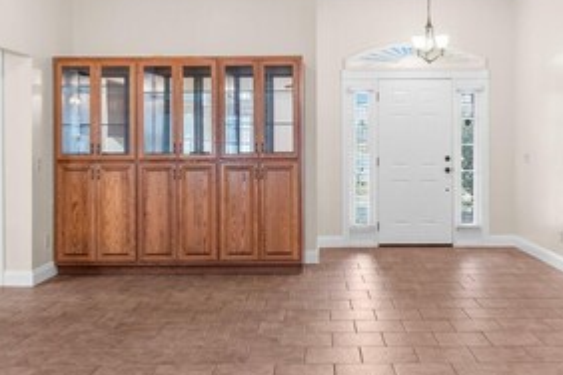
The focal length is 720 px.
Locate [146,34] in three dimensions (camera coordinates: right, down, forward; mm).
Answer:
(-1341, -1536, 7208)

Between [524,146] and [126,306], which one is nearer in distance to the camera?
[126,306]

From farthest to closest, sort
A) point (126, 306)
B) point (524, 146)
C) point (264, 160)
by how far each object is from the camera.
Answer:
point (524, 146), point (264, 160), point (126, 306)

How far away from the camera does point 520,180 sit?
8.31 metres

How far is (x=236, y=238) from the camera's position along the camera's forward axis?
268 inches

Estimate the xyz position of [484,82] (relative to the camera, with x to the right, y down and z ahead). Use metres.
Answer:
(2.43, -1.26, 8.47)

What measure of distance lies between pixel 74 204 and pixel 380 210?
3606mm

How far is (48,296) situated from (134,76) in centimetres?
214

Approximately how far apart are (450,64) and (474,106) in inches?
23.1

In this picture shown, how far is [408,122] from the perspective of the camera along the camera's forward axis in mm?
8592

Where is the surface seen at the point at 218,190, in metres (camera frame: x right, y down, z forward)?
(-0.58, 0.02, 6.80)

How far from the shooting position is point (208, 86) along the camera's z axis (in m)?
6.81

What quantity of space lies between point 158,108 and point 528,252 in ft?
14.2

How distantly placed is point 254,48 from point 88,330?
3395 millimetres

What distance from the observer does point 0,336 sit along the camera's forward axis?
4.79m

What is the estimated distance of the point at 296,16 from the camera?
281 inches

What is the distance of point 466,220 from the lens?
341 inches

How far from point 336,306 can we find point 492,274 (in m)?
2.03

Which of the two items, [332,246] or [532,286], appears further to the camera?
[332,246]

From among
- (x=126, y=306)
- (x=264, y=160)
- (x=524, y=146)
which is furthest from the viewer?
(x=524, y=146)

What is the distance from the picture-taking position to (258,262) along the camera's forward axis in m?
6.85

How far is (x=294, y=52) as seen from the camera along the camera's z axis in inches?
280

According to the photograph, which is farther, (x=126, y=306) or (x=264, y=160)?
(x=264, y=160)
